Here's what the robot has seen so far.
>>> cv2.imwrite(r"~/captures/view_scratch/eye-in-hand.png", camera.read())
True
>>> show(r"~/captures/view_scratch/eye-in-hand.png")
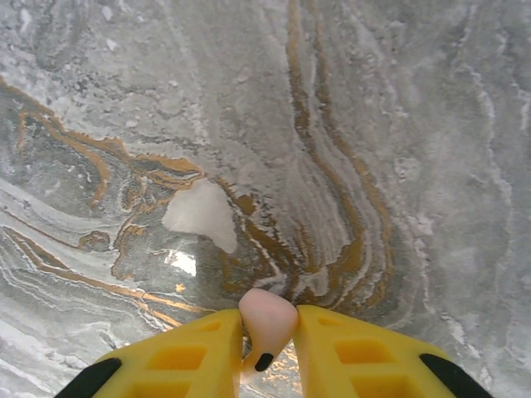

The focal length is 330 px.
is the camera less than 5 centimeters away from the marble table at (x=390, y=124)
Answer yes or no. no
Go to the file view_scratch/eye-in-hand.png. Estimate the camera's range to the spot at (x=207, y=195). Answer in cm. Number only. 8.6
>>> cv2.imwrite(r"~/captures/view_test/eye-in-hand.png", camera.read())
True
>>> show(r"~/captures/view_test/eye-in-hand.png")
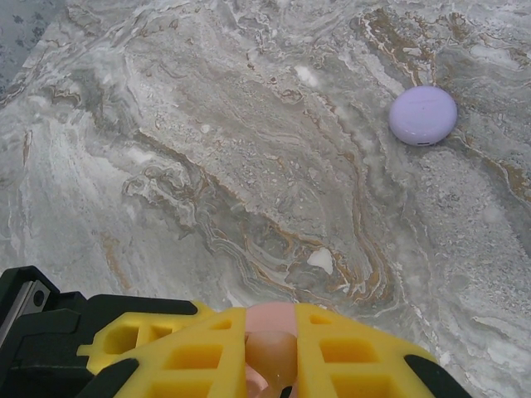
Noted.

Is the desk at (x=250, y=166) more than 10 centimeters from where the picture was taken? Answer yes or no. yes
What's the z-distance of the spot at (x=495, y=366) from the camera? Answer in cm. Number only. 20.5
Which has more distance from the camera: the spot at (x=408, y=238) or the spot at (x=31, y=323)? spot at (x=408, y=238)
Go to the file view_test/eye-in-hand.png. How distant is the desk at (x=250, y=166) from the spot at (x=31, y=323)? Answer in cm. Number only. 22.2
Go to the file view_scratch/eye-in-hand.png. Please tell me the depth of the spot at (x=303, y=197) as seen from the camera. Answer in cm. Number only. 8.4
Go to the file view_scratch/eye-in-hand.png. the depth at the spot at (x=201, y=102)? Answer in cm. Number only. 8.0
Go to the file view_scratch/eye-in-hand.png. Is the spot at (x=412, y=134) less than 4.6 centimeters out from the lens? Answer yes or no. no
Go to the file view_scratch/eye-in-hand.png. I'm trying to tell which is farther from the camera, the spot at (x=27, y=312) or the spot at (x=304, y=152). spot at (x=27, y=312)
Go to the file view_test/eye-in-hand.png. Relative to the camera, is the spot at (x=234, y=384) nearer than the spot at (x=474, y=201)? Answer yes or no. yes
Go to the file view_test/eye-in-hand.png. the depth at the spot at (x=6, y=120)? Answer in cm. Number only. 45.1
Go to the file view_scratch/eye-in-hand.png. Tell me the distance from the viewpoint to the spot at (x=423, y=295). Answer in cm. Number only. 8.8
